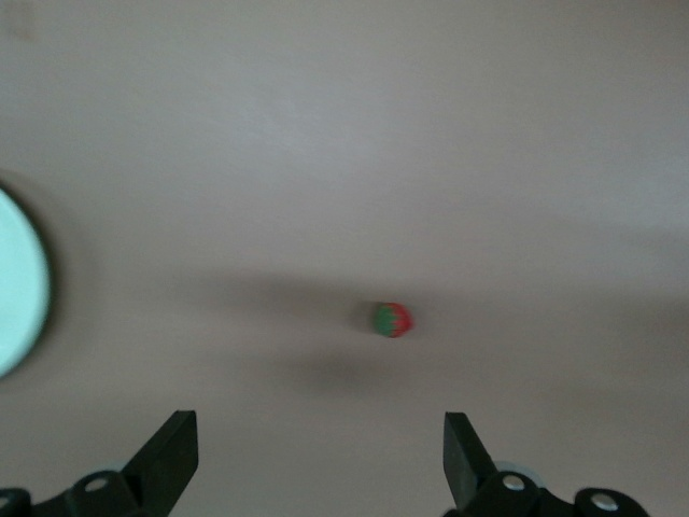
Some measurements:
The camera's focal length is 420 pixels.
At what distance from the camera does point (368, 282) appear?
[a] 37.9 cm [b] 60.3 cm
-> a
What's the length of the vector from the plate at (19, 287) to point (666, 360)?
[a] 89.3 cm [b] 60.0 cm [c] 133.0 cm
-> b
From the camera's point of view, how much farther is point (573, 400) than the plate at (19, 287)?
[a] 16.8 cm [b] 11.0 cm [c] 25.6 cm [d] 7.2 cm
-> d
how far away is point (262, 55) from the camera in this shot
[a] 17.8 cm [b] 34.4 cm
-> b
What is the distance between the camera and point (166, 232)?
[a] 57.2 cm [b] 35.8 cm
-> b
what depth is point (666, 360) at
[a] 27.9 cm [b] 41.5 cm [c] 12.6 cm [d] 18.7 cm
-> b
What distance separates point (337, 228) from point (573, 400)?
[a] 29.0 cm [b] 53.0 cm
-> a
